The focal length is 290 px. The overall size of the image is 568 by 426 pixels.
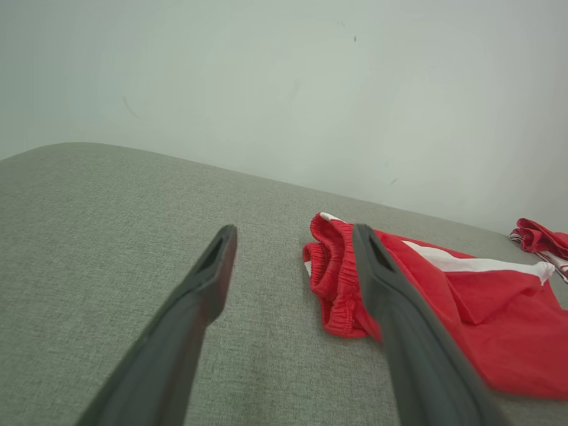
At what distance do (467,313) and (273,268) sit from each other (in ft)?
0.590

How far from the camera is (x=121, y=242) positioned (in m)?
0.236

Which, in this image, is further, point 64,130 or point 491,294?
point 64,130

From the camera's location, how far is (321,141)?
0.584 meters

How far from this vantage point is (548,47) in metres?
0.498

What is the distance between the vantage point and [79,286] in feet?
0.629

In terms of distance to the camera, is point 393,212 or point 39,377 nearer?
point 39,377

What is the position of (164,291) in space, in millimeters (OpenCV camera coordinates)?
(-86, 56, 203)

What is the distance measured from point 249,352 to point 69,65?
0.603m

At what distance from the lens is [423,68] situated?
525 millimetres

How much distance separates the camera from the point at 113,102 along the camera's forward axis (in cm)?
53.9

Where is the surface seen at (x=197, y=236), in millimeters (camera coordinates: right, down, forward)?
(-79, 22, 262)

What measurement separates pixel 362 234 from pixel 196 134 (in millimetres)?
538

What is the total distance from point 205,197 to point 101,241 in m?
0.121

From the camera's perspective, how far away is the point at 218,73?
0.524m

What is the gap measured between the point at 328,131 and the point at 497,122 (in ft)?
1.148

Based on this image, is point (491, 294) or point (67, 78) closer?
point (491, 294)

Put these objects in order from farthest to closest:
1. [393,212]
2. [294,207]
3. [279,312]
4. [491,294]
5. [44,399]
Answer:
[393,212], [294,207], [491,294], [279,312], [44,399]

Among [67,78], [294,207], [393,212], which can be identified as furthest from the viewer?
[67,78]

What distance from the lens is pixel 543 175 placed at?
0.617 m

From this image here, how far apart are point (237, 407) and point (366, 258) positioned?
127 millimetres

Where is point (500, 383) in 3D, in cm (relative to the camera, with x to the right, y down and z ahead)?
(15.6, 12.3, 18.9)

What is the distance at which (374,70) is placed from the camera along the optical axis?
20.75 inches
